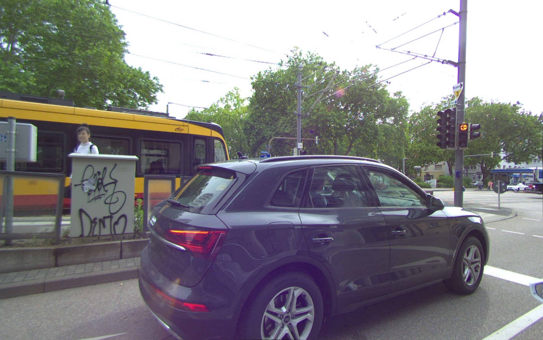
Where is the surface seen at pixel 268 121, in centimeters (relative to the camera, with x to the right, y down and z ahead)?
(-90, -831, 4806)

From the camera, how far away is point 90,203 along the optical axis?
4025 mm

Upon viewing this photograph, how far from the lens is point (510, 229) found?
7.51 meters

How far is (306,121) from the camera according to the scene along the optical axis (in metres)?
37.4

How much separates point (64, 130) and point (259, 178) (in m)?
9.07

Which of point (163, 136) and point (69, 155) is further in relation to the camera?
point (163, 136)

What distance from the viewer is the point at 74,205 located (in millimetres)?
3930

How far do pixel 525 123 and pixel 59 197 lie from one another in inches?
3211

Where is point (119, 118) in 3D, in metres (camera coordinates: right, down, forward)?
(-5.18, -1.71, 9.34)

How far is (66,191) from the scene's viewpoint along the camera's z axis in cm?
394

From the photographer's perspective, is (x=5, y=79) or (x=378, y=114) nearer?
(x=5, y=79)

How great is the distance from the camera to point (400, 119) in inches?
1712

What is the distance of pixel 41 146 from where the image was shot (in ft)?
33.3

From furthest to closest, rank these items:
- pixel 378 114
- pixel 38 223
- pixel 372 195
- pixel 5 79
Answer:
pixel 378 114, pixel 5 79, pixel 38 223, pixel 372 195

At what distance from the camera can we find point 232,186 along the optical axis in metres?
2.19

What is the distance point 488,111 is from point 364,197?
71.2 meters

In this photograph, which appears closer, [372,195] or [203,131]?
[372,195]

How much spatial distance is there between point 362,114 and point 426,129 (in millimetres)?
46074

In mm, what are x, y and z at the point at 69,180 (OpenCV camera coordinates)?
(-2876, 116, 3924)

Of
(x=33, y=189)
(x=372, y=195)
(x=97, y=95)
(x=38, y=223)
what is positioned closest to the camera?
(x=372, y=195)

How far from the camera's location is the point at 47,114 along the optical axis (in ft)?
27.4

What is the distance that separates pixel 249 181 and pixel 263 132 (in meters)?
42.6

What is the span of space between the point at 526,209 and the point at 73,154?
55.7 ft
